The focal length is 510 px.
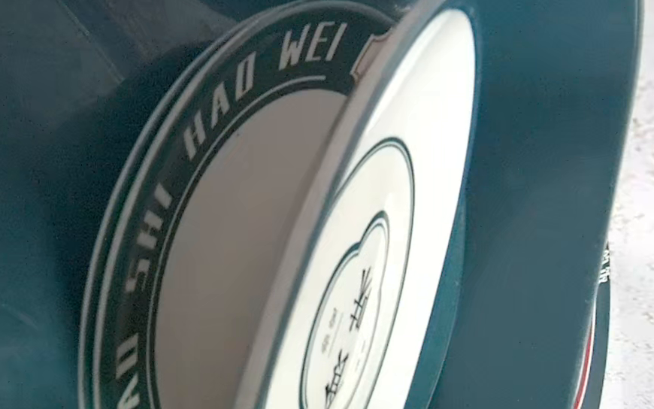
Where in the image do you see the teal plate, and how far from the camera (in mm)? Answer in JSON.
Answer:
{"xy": [151, 245], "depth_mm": 114}

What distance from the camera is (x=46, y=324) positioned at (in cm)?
11.7

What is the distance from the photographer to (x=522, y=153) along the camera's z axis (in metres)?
0.235

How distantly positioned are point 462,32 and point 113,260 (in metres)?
0.103

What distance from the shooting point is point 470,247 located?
0.785 ft

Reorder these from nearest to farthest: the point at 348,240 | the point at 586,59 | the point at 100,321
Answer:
the point at 100,321, the point at 348,240, the point at 586,59

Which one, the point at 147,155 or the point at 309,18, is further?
the point at 309,18

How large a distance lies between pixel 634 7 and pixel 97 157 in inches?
7.62

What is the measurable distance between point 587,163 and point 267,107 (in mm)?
146

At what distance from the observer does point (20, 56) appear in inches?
4.27

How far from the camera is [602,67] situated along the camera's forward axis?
0.736ft

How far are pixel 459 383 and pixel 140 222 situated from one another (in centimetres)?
17.2

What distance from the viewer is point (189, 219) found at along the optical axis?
0.403 feet

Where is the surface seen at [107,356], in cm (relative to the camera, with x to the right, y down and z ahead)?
(-5.1, 3.3, 10.6)

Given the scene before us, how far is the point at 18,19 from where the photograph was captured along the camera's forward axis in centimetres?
10.8

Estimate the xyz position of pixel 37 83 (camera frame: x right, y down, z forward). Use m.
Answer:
(-0.070, -0.028, 0.112)

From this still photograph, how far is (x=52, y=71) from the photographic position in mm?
114
